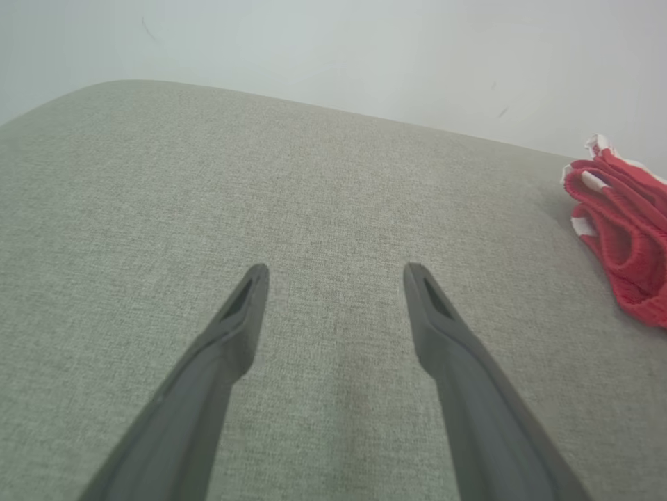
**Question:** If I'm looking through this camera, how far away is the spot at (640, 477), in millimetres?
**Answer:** 141 millimetres

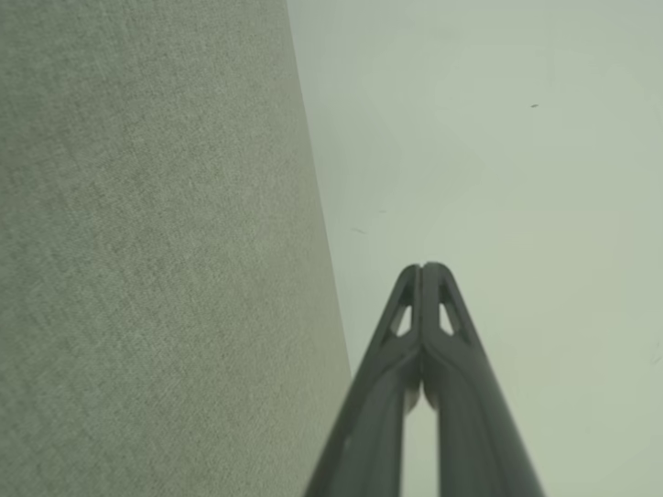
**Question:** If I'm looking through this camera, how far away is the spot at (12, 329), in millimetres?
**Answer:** 165 millimetres

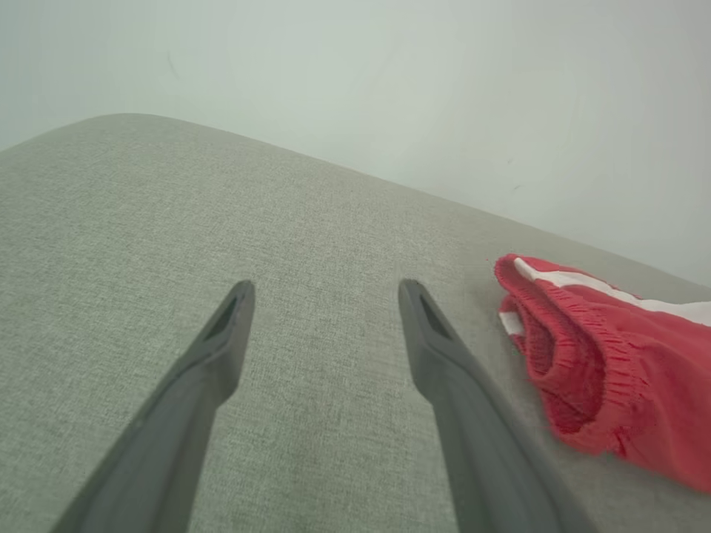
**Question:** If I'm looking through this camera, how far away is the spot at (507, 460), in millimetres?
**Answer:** 60 millimetres

